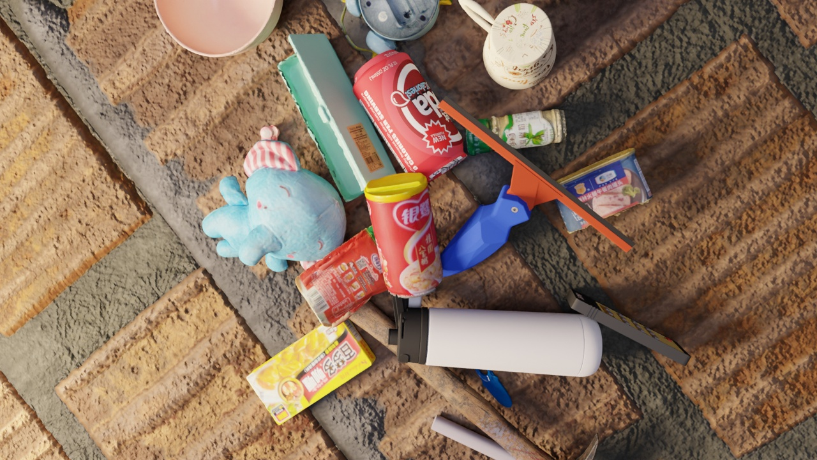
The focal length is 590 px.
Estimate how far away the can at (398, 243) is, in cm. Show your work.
Opposite edges: (392, 174), (419, 296)
True size: about 13.5 cm
Size in pixels = sqrt((419 - 392)^2 + (296 - 174)^2) = 125 px
Depth = focal length * true size / size in pixels = 590 * 13.5 / 125 = 63.7 cm
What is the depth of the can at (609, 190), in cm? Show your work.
Opposite edges: (558, 208), (642, 173)
True size: about 10.0 cm
Size in pixels = sqrt((642 - 558)^2 + (208 - 173)^2) = 91 px
Depth = focal length * true size / size in pixels = 590 * 10.0 / 91 = 64.8 cm
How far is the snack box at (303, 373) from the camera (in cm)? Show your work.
Opposite edges: (261, 401), (360, 335)
True size: about 15.0 cm
Size in pixels = sqrt((360 - 261)^2 + (401 - 335)^2) = 119 px
Depth = focal length * true size / size in pixels = 590 * 15.0 / 119 = 74.4 cm
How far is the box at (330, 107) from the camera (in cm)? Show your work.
Opposite edges: (292, 34), (368, 182)
True size: about 18.9 cm
Size in pixels = sqrt((368 - 292)^2 + (182 - 34)^2) = 166 px
Depth = focal length * true size / size in pixels = 590 * 18.9 / 166 = 67.2 cm
